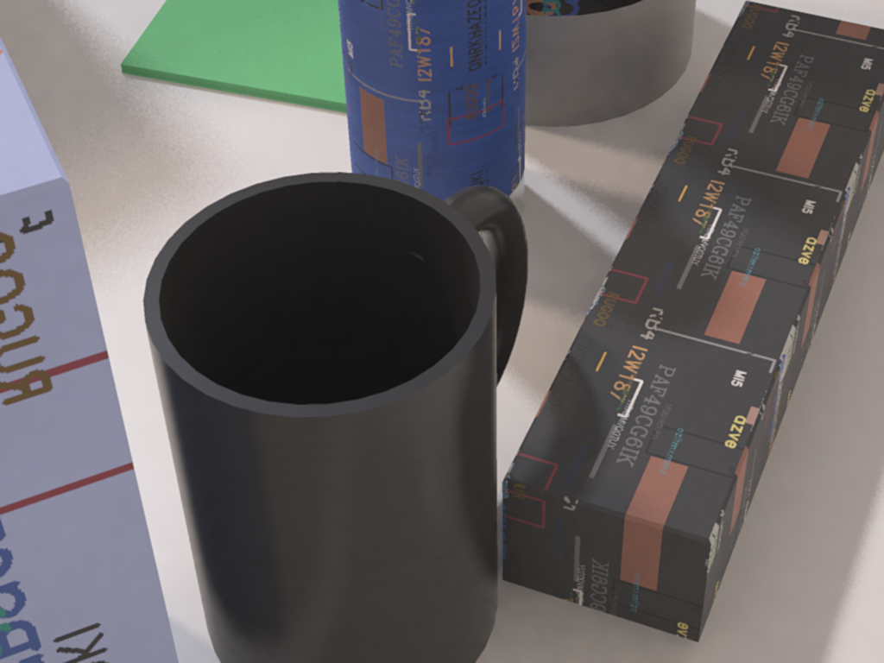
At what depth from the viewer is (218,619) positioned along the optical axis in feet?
1.26

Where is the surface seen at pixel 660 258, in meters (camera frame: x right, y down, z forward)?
(0.054, -0.018, 0.437)

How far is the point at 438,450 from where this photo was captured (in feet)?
1.10

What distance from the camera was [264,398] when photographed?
1.316ft

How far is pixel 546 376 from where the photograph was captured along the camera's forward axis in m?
0.46

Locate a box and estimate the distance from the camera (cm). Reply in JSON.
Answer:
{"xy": [700, 329], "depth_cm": 41.9}

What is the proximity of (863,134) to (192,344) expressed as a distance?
19.9 cm

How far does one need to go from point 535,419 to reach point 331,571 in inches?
2.82

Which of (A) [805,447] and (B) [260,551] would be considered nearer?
(B) [260,551]

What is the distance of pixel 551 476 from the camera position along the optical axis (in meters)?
0.39

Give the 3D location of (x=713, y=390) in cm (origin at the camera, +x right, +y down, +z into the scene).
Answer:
(6.2, 1.3, 40.5)

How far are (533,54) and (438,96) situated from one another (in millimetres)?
72

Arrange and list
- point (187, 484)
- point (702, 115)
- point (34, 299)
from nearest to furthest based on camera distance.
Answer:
1. point (34, 299)
2. point (187, 484)
3. point (702, 115)

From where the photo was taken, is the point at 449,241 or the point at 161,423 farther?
the point at 161,423

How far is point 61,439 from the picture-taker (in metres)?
0.29

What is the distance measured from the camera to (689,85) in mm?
545

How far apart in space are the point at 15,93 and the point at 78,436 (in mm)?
58

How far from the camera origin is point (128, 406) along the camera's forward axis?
457 mm
